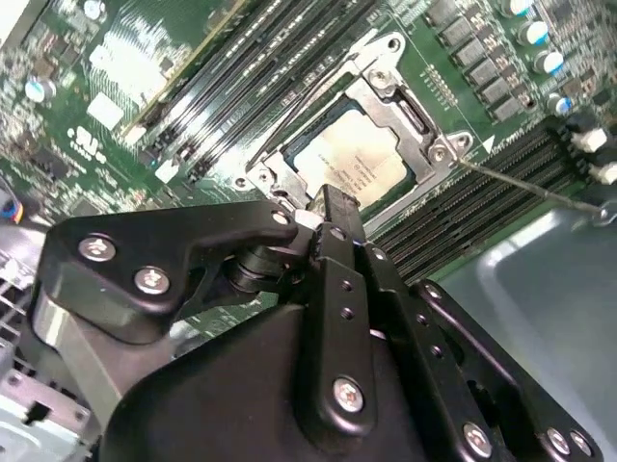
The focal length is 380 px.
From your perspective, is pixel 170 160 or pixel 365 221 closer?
pixel 170 160

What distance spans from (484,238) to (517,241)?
18 millimetres

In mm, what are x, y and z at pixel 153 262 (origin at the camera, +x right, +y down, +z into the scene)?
(-30, 6, 74)

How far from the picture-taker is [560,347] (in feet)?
0.513

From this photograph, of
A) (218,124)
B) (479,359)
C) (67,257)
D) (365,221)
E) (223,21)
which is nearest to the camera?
(67,257)

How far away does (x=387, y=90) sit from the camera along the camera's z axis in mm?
169

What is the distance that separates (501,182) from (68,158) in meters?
0.219

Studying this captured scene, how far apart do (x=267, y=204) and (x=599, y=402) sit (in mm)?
137

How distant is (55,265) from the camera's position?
0.212 ft

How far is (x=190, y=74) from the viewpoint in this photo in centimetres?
16.6

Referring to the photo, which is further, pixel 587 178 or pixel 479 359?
pixel 587 178

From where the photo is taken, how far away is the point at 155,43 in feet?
0.536

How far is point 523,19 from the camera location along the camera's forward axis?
15.7 centimetres

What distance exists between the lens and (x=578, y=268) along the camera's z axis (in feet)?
0.573

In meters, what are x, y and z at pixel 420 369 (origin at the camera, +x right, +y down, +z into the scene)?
(0.023, 0.029, 0.078)

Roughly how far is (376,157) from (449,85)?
0.148ft

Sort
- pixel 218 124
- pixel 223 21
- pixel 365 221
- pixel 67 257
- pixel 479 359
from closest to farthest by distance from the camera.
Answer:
1. pixel 67 257
2. pixel 479 359
3. pixel 223 21
4. pixel 218 124
5. pixel 365 221

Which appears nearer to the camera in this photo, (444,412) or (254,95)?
(444,412)

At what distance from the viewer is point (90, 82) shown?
172 millimetres

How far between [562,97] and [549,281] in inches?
3.35

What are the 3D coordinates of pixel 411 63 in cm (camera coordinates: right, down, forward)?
(4.6, -7.3, 16.6)

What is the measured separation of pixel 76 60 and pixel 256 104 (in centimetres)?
8.1

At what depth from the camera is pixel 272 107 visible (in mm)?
174
